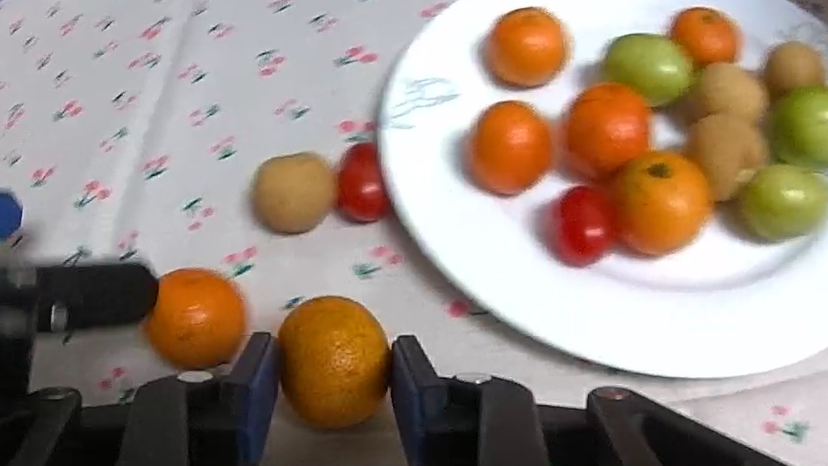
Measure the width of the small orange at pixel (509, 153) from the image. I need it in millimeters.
27
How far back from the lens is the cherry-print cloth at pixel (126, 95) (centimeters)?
30.6
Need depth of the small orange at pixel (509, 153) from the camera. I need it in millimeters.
193
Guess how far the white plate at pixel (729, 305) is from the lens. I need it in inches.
6.2
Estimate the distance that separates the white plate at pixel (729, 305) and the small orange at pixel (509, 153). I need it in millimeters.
82
